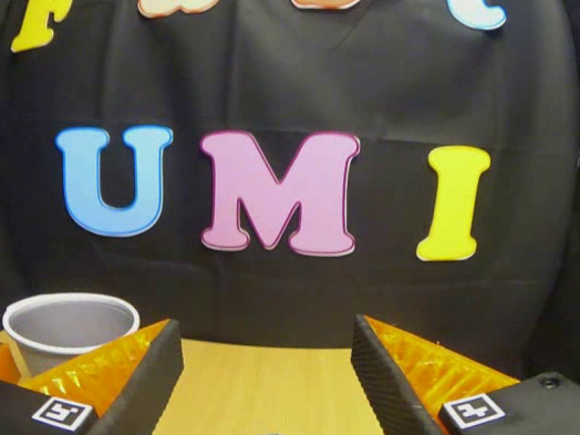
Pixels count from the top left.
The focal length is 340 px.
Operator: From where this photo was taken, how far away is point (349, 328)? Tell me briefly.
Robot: From where the picture was taken, point (349, 328) is about 63.9 centimetres away.
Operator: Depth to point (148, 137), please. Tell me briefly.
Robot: Point (148, 137) appears at a camera distance of 55.1 centimetres.
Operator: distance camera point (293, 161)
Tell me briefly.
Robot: From the viewpoint of this photo, point (293, 161) is 55.2 centimetres away.
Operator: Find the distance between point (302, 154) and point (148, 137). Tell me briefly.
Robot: The actual distance between point (302, 154) and point (148, 137) is close to 27.8 centimetres.
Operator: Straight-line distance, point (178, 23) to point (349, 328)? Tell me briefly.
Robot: The estimated distance from point (349, 328) to point (178, 23) is 74.1 centimetres.
